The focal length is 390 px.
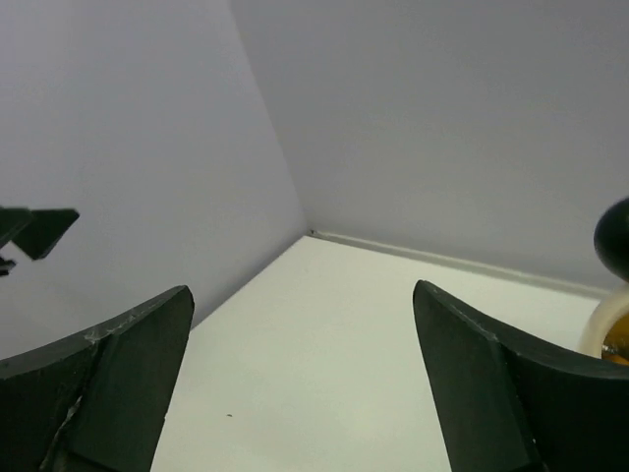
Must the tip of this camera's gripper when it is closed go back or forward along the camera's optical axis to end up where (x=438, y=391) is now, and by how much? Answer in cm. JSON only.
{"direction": "back", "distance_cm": 2.9}

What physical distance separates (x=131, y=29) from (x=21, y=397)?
90.3 centimetres

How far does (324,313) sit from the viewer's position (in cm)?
86.2

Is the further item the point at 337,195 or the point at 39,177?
the point at 337,195

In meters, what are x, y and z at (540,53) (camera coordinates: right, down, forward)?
(0.333, -0.276, 0.571)

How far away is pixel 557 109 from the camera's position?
0.597 m

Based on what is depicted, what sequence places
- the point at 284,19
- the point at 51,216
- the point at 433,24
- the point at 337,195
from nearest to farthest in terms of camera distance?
the point at 51,216
the point at 433,24
the point at 284,19
the point at 337,195

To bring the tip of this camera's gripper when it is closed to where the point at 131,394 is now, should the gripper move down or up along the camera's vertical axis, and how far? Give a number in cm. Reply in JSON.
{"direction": "down", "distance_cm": 2.1}

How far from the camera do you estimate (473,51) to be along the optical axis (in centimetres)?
63.0

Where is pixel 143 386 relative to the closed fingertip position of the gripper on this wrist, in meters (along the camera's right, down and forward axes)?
(-0.043, 0.022, -0.042)

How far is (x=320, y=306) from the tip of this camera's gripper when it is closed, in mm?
749

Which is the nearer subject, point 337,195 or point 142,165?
point 142,165

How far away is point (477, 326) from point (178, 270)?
92.5 centimetres

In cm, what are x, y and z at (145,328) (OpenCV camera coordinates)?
(-4.8, 2.5, 10.8)

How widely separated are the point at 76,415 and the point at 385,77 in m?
0.787

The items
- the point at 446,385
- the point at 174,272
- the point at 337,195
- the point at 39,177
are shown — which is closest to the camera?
the point at 446,385

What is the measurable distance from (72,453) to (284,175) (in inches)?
42.63

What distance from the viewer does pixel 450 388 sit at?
0.355ft

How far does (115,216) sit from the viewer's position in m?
0.815

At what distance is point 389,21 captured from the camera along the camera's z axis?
2.265ft

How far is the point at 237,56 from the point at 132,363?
39.35 inches

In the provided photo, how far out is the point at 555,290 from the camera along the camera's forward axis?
73.5cm

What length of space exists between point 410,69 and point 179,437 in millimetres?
791

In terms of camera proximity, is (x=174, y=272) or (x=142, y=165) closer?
(x=142, y=165)

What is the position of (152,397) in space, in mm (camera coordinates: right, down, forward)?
(-48, 46, 113)

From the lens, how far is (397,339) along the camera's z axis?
0.737 meters

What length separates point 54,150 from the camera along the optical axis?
2.357 feet
